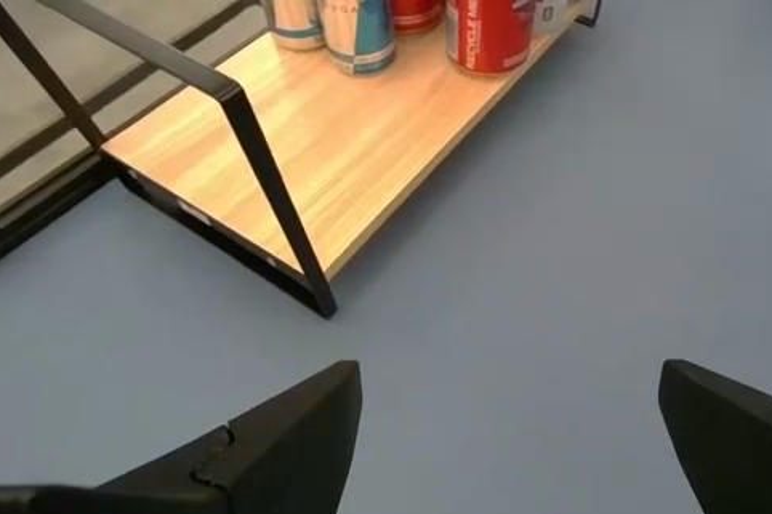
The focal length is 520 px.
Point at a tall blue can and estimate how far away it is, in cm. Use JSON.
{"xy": [373, 53], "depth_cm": 37.8}
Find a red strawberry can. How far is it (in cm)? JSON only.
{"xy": [487, 23], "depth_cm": 35.8}
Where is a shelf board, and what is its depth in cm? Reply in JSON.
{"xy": [364, 133], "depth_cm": 35.5}
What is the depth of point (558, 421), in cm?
30.5
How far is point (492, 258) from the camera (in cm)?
36.0
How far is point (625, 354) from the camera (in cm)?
32.7
